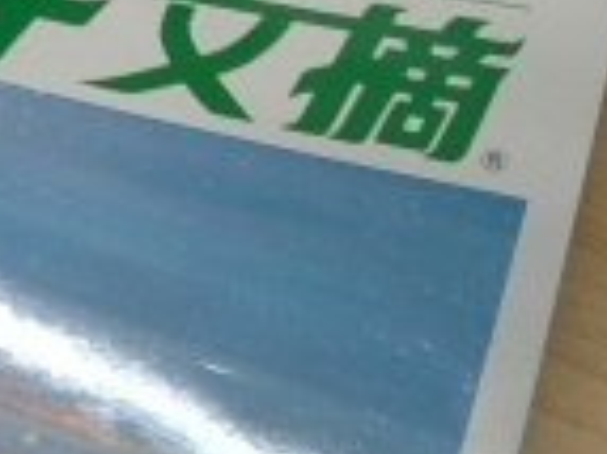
Q: Who's farther from the camera here, the spot at column 99, row 451 or the spot at column 422, row 133? Reply in plain English.
A: The spot at column 422, row 133 is the more distant one.
Q: How far is the magazine seen at column 74, row 294 from me, looking through this camera? Reply in plain English.
A: Around 5.4 inches.
Q: Check whether the distance from the camera to the spot at column 112, row 99 is below 10 inches. Return a boolean.
A: True
Q: What is the distance between the camera and the spot at column 469, row 341? Reply in plain English.
A: I'd estimate 5.1 inches.
Q: What's the distance from my viewpoint to the spot at column 503, row 303? Reply in plain English.
A: I'd say 5.2 inches.
Q: What's the camera's distance to the spot at column 367, row 379? Reply in plain English.
A: The camera is 5.0 inches from the spot at column 367, row 379.
Q: What distance separates the spot at column 486, row 116 from the camera? Reply in plain English.
A: The spot at column 486, row 116 sits about 5.9 inches away.
Q: Measure the straight-line distance from the magazine seen at column 74, row 294 to the spot at column 422, row 133. Reply in plain English.
A: Straight line: 2.4 inches.
